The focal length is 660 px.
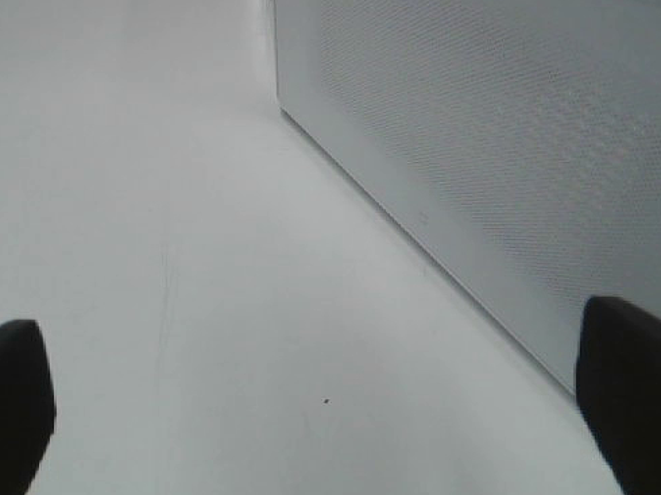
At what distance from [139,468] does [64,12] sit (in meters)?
0.454

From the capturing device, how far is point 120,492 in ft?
1.161

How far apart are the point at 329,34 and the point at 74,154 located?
0.736ft

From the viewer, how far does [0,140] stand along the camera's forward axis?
20.09 inches

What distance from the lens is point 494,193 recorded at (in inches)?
13.99

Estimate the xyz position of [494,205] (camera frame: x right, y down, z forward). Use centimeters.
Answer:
(8.8, -2.3, 36.1)

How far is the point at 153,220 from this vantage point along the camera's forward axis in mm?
466

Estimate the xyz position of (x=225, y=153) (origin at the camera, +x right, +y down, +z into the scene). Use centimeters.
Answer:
(-8.1, -7.3, 51.0)

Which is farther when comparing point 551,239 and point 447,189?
point 447,189

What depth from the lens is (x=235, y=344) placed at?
1.339ft

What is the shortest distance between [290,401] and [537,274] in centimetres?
15.4

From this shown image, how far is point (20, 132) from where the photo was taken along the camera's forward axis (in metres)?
0.517

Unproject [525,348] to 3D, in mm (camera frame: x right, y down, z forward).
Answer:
(118, 60, 412)

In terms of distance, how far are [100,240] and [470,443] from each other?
0.269 m

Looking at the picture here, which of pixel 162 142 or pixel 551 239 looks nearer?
pixel 551 239

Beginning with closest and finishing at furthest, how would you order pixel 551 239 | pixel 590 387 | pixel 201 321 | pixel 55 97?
1. pixel 590 387
2. pixel 551 239
3. pixel 201 321
4. pixel 55 97

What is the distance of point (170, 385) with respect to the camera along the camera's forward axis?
0.391 meters

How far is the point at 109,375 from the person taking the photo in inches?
15.47

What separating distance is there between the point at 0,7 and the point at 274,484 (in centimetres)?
52.8

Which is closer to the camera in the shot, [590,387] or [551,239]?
[590,387]

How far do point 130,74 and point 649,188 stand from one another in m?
0.440

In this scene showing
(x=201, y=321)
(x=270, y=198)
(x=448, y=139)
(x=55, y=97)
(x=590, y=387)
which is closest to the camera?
(x=590, y=387)

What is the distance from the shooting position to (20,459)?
0.111 metres
